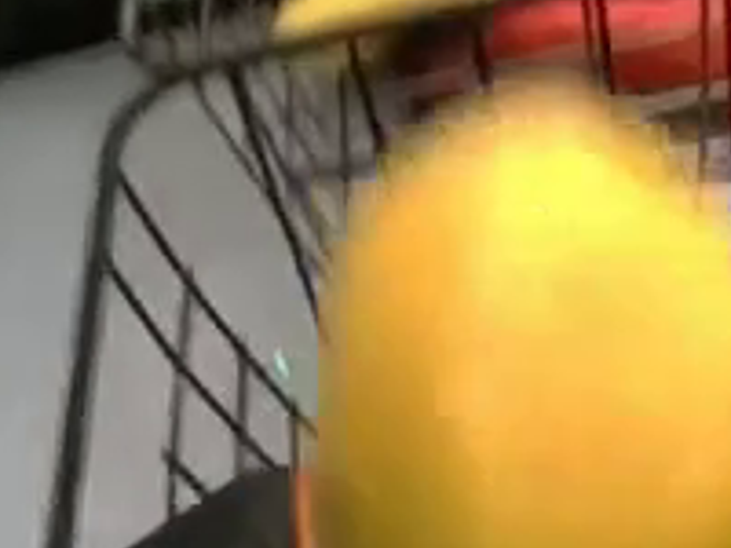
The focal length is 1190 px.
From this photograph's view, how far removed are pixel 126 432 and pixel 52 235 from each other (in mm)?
104

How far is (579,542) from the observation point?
0.094 metres

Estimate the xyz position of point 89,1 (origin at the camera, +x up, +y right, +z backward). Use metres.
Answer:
(0.114, -0.115, -0.510)

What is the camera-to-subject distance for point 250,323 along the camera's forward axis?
1.292 ft

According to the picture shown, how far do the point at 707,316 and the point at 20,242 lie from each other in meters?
0.382

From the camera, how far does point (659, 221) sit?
0.351 feet

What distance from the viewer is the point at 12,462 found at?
0.381m

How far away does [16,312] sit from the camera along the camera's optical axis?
42.7 cm

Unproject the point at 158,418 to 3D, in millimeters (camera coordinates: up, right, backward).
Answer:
(-46, -65, -378)

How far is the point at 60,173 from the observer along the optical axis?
0.472 m

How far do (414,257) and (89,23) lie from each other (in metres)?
0.442

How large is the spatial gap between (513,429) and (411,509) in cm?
1.1

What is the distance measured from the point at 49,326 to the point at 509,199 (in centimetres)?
33.6

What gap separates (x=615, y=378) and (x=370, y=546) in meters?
0.025

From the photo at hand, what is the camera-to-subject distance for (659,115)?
39.7cm

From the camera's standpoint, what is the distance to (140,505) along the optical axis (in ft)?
1.172

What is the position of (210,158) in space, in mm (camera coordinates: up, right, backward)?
(43, -58, -455)

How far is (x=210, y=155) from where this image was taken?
456 millimetres
